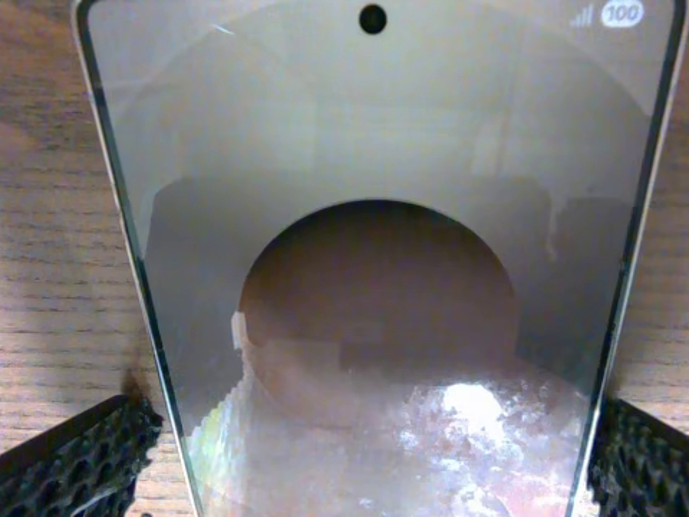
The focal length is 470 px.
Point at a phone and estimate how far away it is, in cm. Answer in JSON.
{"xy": [383, 155], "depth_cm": 7.0}
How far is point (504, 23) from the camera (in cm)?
6.3
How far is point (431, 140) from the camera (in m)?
0.069
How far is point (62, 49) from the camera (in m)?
0.067
